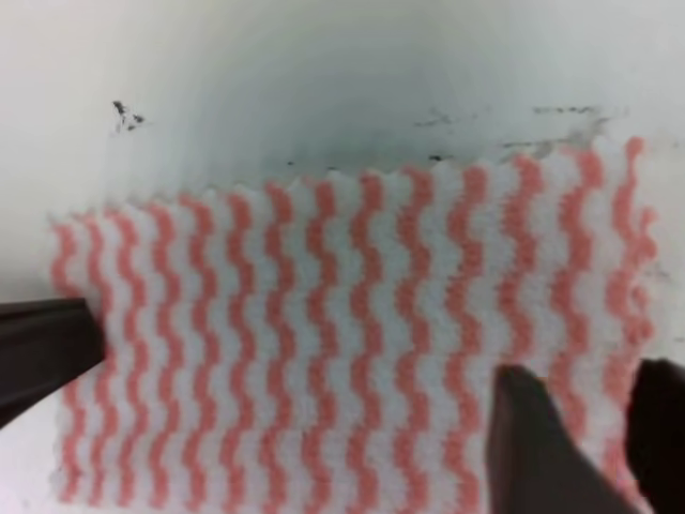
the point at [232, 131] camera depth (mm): 226
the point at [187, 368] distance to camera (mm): 224
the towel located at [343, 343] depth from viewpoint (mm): 205
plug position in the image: Plug not visible
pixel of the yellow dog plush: No yellow dog plush in this image
